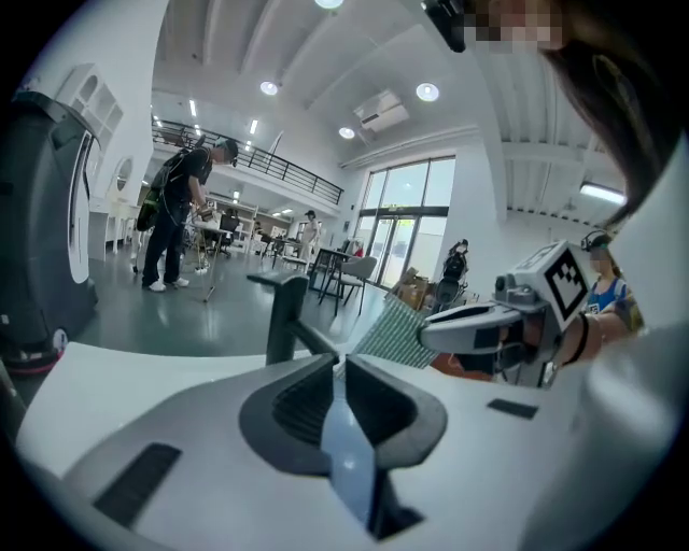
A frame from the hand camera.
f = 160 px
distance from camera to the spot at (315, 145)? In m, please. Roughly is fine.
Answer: The spot at (315, 145) sits about 5.3 m away.
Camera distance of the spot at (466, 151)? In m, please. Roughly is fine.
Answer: About 2.8 m.
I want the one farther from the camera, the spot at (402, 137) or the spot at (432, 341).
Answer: Farther: the spot at (402, 137)
